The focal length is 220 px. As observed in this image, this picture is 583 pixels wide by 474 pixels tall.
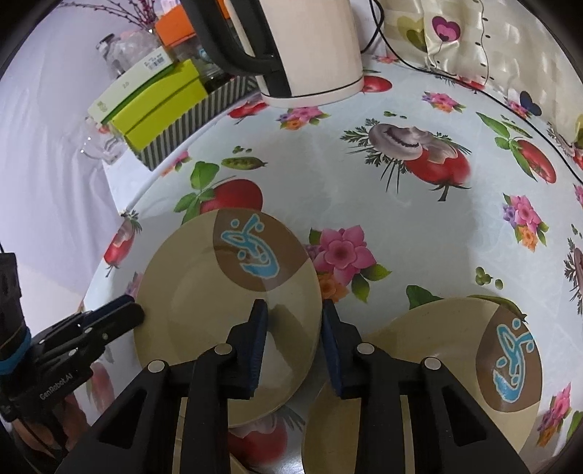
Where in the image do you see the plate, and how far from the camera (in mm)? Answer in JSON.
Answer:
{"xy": [204, 314], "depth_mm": 142}

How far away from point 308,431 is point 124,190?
0.388m

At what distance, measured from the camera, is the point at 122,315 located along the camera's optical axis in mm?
123

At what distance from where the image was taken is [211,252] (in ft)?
0.508

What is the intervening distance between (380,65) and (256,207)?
1.063 ft

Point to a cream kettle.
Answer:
(310, 47)

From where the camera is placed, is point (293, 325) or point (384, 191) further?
point (384, 191)

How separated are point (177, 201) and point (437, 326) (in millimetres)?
246

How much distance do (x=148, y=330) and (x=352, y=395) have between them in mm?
153

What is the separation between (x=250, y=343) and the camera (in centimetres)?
8.2

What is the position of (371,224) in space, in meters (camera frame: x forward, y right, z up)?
(0.142, 0.053, 0.015)

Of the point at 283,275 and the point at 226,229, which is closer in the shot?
the point at 283,275

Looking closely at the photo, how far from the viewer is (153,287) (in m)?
0.155

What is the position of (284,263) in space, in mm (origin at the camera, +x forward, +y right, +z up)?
(129, -4, -9)

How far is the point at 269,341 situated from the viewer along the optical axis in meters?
0.117

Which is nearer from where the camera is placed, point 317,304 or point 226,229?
point 317,304

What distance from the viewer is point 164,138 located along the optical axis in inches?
9.89

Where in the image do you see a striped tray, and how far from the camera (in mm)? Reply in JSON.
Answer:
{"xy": [190, 120], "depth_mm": 263}

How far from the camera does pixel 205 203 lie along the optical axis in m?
0.196

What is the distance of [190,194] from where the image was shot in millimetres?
209
